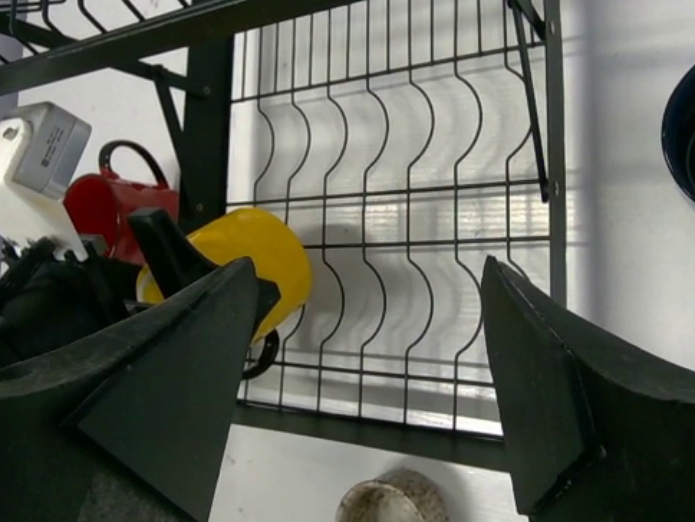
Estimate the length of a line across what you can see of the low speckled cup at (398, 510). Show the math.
Physical span ≈ 7.3 cm
Opposite edges: (338, 510), (445, 510)
Span in the image = 445 − 338 = 107 px
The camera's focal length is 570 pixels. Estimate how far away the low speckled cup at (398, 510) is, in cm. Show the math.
Depth = focal length × physical span / span in the image = 570 × 7.3 / 107 = 38.9 cm
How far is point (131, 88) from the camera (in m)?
0.596
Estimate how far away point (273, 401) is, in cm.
46.3
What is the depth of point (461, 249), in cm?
40.0
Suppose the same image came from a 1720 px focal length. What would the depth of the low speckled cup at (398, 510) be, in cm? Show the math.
Depth = focal length × physical span / span in the image = 1720 × 7.3 / 107 = 117.3 cm
